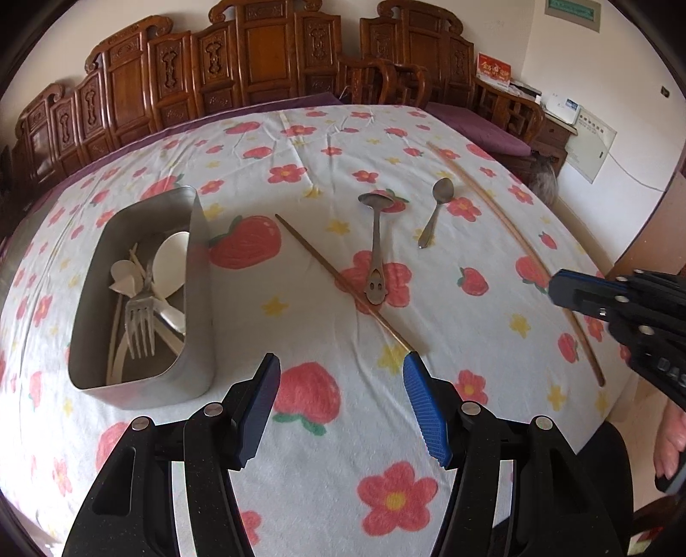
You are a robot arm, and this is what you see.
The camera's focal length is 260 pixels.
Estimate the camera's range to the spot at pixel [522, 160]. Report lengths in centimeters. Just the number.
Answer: 87.1
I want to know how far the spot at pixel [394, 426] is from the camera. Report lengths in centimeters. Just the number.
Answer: 16.3
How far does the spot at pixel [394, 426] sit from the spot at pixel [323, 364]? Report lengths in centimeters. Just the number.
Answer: 6.8
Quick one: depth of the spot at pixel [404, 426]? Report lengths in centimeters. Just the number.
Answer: 16.3
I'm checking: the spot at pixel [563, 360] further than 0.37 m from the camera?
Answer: no
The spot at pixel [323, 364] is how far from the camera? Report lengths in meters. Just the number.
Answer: 0.188
